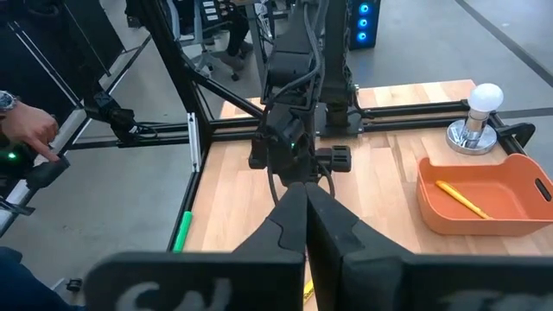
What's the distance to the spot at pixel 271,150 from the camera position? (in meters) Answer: 0.400 meters
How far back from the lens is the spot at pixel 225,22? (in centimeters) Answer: 191.3 centimeters
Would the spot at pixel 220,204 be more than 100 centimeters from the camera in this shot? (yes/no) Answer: no
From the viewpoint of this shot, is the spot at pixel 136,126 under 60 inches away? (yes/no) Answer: yes
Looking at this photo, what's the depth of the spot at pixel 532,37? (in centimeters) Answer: 228.8 centimeters
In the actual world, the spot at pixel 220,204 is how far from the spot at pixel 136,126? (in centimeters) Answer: 38.5 centimeters
